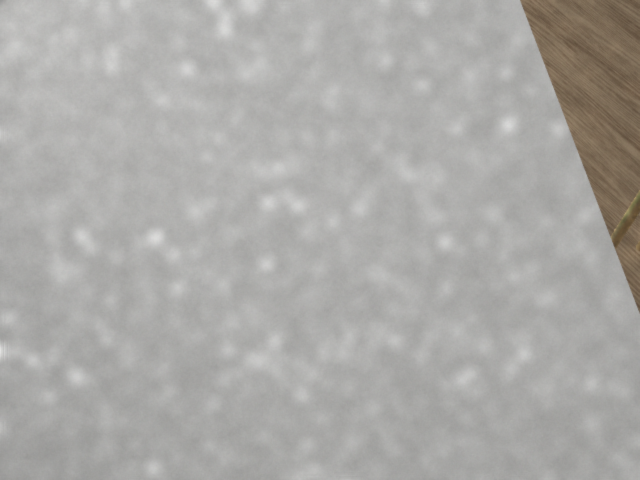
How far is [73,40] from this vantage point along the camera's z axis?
0.535 feet

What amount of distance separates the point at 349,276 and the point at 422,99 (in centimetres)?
4.7

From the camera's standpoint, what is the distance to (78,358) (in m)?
0.120

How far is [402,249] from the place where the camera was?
0.131m

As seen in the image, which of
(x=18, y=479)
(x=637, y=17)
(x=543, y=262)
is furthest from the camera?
(x=637, y=17)

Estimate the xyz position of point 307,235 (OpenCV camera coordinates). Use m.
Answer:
(-0.002, -0.001, 0.133)

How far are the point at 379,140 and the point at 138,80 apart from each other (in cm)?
5.6

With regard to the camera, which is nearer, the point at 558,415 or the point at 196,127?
the point at 558,415

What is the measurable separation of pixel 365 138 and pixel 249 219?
31mm

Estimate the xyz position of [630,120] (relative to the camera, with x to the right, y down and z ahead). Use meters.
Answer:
(0.357, -0.137, 0.798)

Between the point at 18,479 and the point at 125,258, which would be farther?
the point at 125,258

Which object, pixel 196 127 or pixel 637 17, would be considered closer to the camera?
pixel 196 127

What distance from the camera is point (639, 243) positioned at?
69.8cm

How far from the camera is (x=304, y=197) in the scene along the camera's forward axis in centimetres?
13.8

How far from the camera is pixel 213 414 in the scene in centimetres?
11.4

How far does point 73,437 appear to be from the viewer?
0.368ft

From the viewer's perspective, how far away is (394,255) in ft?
0.427

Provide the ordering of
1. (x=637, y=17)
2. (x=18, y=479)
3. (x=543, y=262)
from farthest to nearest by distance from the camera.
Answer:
(x=637, y=17)
(x=543, y=262)
(x=18, y=479)

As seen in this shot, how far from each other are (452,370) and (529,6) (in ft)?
2.921

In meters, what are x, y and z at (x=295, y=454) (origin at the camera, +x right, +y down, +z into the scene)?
(-0.004, 0.034, 0.110)

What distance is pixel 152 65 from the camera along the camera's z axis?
0.158 metres

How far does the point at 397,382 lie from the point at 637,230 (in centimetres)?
67.9
